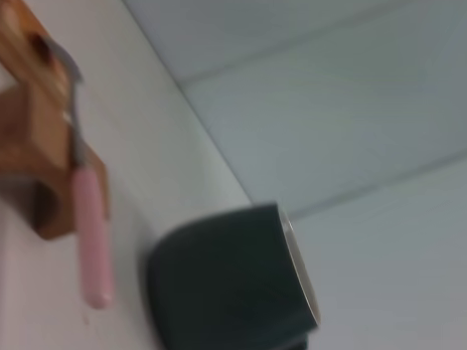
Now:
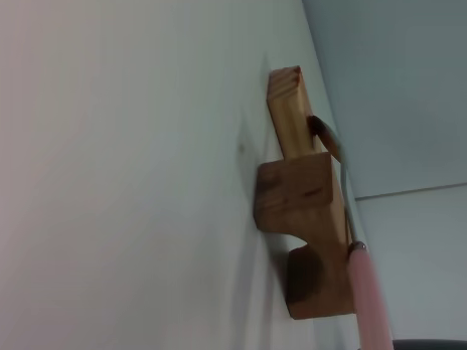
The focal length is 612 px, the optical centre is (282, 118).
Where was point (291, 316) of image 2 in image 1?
[42, 238]
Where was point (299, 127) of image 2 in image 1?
[19, 47]
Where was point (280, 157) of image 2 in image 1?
[6, 81]
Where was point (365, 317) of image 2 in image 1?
[85, 232]
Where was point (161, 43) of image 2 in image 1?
out of view
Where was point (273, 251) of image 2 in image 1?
[2, 187]
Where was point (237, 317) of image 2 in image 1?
out of view
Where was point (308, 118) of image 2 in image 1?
[29, 36]
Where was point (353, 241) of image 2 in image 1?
[75, 161]
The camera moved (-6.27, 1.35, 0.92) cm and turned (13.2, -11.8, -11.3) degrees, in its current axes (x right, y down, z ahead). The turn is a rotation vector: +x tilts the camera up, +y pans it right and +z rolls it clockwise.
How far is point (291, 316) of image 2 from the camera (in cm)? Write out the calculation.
Match in image 1: (42, 238)
Lens distortion: small
Without the rotation = (42, 238) rotated by (-13.2, 11.8, 11.3) degrees = (135, 342)
Parallax in x = 135 - 291 = -156 px
Pixels from centre = 135 - 282 = -147 px
Depth = (focal length * move right - pixels from centre * move ahead) / parallax = (612 * (-6.27) - (-147) * 0.92) / (-156) = (-3837.24 - (-135.24)) / (-156) = -3702 / (-156) = 23.7 cm
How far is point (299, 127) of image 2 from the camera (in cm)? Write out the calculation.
Match in image 1: (19, 47)
Lens distortion: small
Without the rotation = (19, 47) rotated by (-13.2, 11.8, 11.3) degrees = (163, 153)
Parallax in x = 163 - 299 = -136 px
Pixels from centre = 163 - 282 = -119 px
Depth = (focal length * move right - pixels from centre * move ahead) / parallax = (612 * (-6.27) - (-119) * 0.92) / (-136) = (-3837.24 - (-109.48)) / (-136) = -3727.76 / (-136) = 27.4 cm
